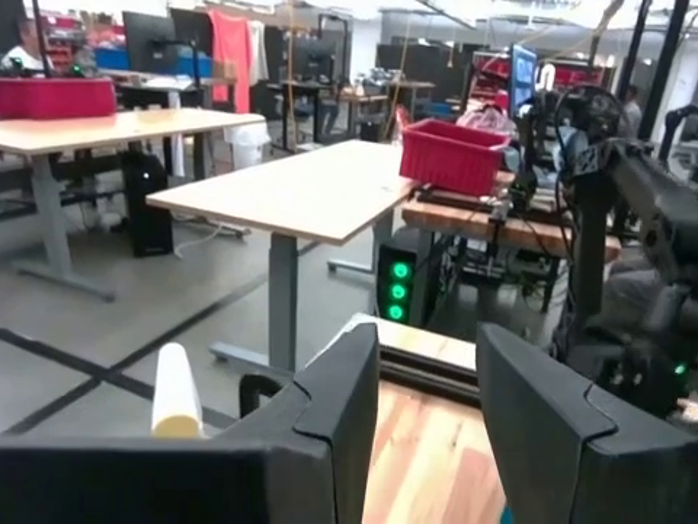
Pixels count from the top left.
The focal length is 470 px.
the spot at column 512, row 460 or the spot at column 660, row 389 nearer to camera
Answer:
the spot at column 512, row 460
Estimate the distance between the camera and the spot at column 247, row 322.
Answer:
2.64 m
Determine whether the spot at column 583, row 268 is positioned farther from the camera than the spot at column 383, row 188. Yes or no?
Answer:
no
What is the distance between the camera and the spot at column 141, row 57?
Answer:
4.19 m
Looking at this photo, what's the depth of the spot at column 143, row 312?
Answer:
2.69 m
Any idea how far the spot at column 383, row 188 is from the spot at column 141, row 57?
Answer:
3.20 m
